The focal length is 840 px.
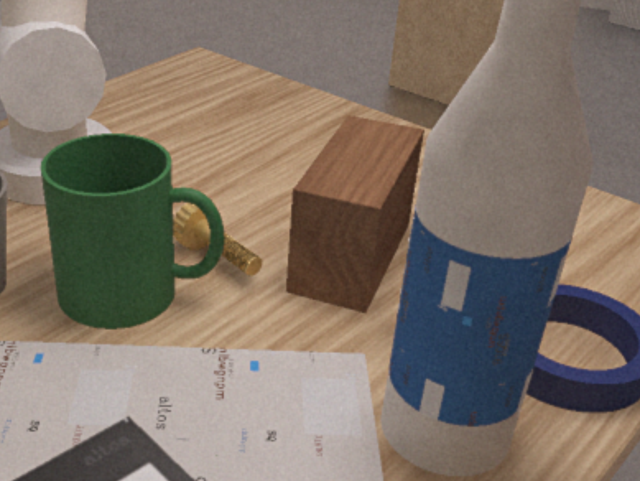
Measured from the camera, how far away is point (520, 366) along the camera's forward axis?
452 mm

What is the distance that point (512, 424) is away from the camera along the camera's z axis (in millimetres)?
484

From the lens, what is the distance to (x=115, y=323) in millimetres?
566

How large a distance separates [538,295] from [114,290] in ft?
0.893

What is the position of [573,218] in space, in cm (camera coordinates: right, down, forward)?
(11.6, -1.0, 41.1)

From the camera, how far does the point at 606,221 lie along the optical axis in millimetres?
736

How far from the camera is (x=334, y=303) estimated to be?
0.610 m

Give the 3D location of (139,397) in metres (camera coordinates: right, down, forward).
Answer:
(-0.113, 0.098, 0.516)

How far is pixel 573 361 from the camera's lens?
58.2 centimetres

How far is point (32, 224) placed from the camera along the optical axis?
669 millimetres

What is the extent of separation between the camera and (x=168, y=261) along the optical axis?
1.885ft

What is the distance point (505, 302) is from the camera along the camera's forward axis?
0.421 metres

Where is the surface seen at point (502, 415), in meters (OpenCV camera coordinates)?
(0.097, 0.095, 0.470)
